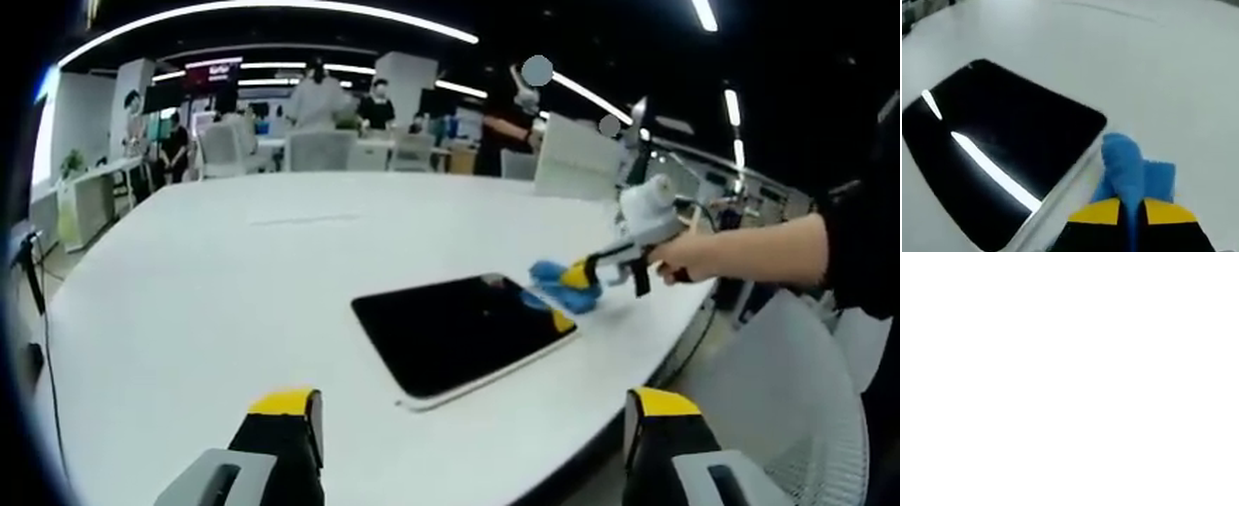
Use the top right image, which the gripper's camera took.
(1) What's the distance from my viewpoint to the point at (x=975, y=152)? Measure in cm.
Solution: about 17.4 cm
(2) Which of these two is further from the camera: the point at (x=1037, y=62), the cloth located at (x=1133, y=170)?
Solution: the point at (x=1037, y=62)
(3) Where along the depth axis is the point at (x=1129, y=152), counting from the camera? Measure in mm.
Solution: about 120 mm
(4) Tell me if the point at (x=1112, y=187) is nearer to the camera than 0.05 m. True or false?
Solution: false
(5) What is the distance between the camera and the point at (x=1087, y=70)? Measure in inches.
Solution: about 10.3 in
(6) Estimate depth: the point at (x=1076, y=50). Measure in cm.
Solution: about 30.1 cm
